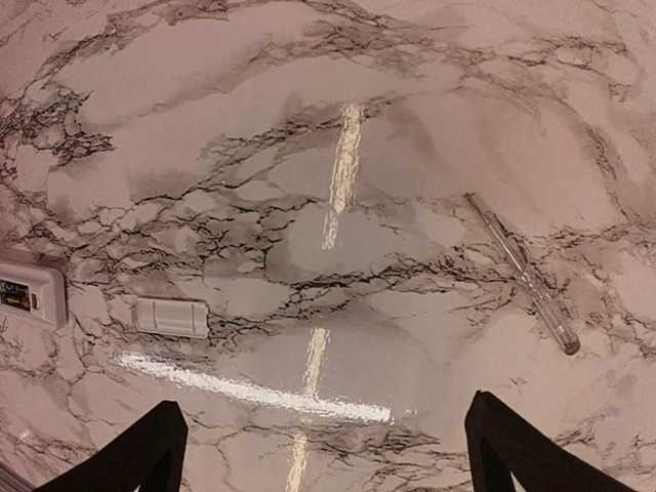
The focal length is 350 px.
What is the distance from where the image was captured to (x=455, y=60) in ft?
0.636

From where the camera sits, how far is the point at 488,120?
19.4cm

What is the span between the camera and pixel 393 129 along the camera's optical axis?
0.200m

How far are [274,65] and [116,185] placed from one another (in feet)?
0.446

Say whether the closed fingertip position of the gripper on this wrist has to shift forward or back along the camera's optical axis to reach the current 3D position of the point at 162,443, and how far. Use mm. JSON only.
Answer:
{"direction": "back", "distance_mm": 17}

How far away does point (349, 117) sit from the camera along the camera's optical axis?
0.202 meters

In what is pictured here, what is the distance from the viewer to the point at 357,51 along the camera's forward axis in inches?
7.85

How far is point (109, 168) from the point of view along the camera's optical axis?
219 millimetres

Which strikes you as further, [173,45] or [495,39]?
[173,45]

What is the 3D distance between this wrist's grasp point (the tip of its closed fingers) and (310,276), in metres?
0.120

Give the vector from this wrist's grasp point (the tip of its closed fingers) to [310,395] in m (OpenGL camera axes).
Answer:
(-0.009, -0.046, -0.120)

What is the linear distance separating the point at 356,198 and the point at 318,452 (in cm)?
17.2

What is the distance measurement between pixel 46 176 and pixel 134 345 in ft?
0.513

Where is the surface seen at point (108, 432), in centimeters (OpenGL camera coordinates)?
(-17.9, -15.9, -23.2)

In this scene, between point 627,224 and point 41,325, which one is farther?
point 41,325

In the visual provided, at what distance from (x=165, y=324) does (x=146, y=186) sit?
9.4 cm

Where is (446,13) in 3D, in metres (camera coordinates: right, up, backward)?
(0.085, 0.154, -0.192)

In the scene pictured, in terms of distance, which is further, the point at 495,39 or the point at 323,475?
the point at 323,475

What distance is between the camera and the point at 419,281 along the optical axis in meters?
0.204

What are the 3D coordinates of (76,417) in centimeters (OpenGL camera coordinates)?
(-21.6, -15.4, -23.6)

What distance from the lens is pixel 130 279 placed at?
0.726 ft

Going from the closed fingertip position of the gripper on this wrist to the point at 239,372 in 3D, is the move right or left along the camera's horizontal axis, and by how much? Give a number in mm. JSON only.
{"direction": "left", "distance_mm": 55}

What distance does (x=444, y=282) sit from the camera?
202mm

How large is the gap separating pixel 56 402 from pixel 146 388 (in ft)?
0.385

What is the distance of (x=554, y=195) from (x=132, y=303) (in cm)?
29.3
